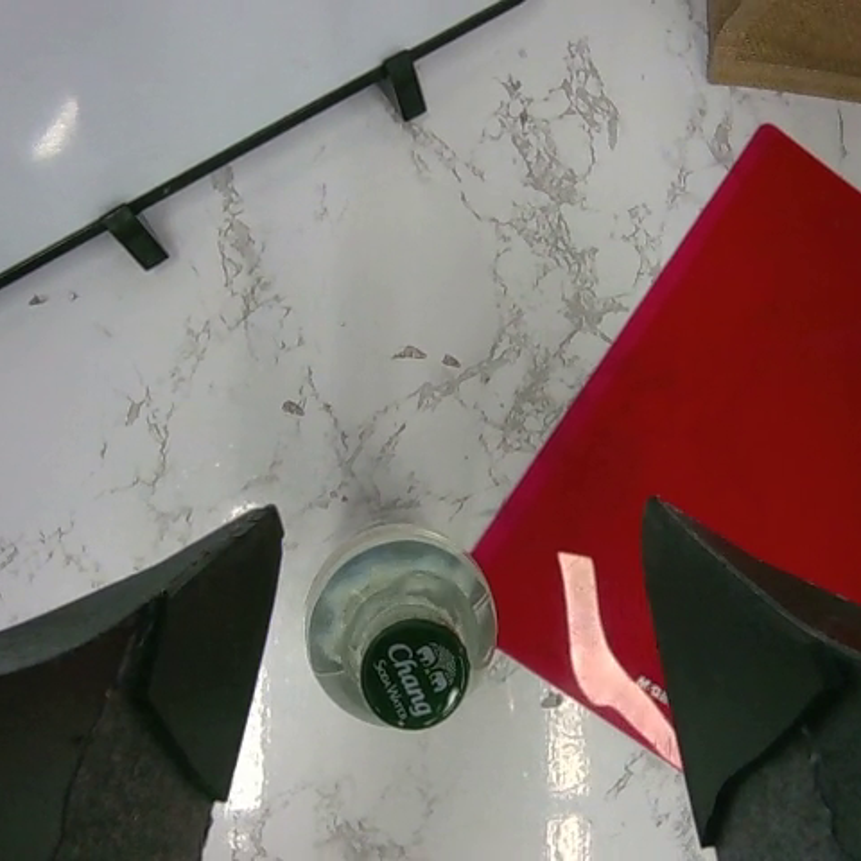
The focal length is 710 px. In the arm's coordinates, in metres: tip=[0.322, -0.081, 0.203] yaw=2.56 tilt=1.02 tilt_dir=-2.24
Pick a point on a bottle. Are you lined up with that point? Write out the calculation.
Bottle: pixel (402, 610)
Spot straight below the gripper: (404, 523)
Offset right in the image ≈ -0.009 m
Offset up in the image ≈ -0.023 m
Image right, in the arm's axes = (cos(yaw), sin(yaw)) = (cos(2.56), sin(2.56)) = (-0.836, 0.549)
Image up, in the arm's axes = (-sin(yaw), cos(yaw)) = (-0.549, -0.836)
Move = offset right × image right + offset up × image up = -0.009 × (-0.836, 0.549) + (-0.023) × (-0.549, -0.836) = (0.020, 0.014) m
Target = tip + move = (0.322, -0.081) + (0.020, 0.014) = (0.342, -0.067) m
Distance to move = √(0.020² + 0.014²) = 0.024 m
Lined up (within 0.02 m)? 0.024 ≥ 0.02, so no
